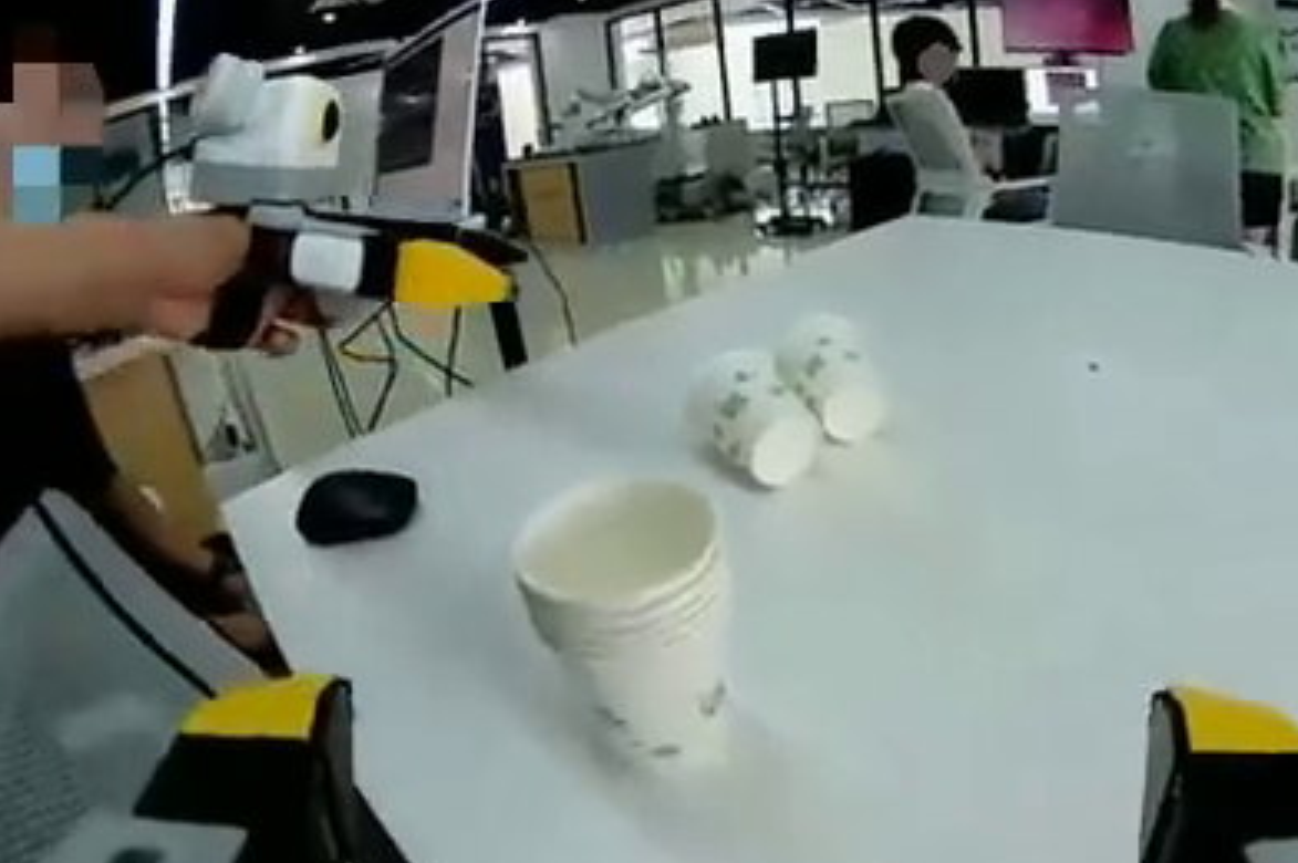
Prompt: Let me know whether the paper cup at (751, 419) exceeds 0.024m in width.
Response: yes

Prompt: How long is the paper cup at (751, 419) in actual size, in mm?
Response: 94mm

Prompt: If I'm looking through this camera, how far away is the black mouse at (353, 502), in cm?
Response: 43.2cm

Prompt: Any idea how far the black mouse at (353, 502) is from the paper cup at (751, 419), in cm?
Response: 28.8cm

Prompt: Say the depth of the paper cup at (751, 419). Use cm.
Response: 43.6cm

